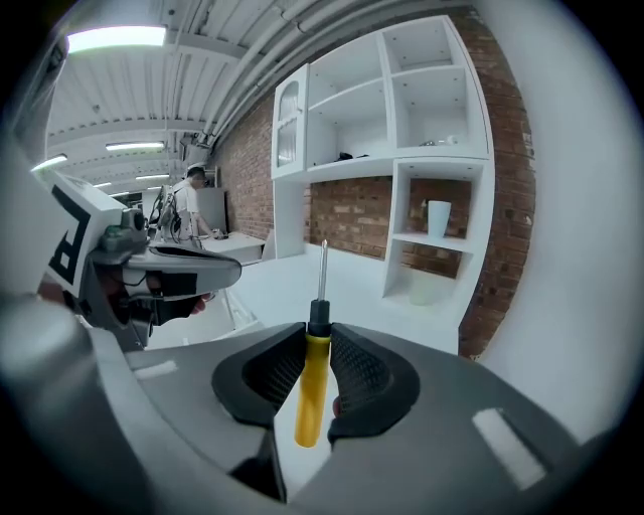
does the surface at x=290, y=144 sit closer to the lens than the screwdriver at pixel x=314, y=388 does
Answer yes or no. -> No.
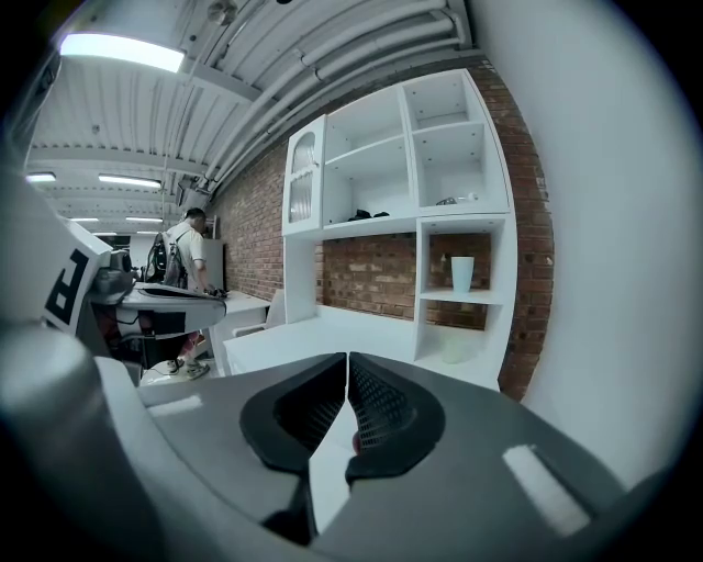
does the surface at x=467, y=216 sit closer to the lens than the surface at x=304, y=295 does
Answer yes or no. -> Yes.
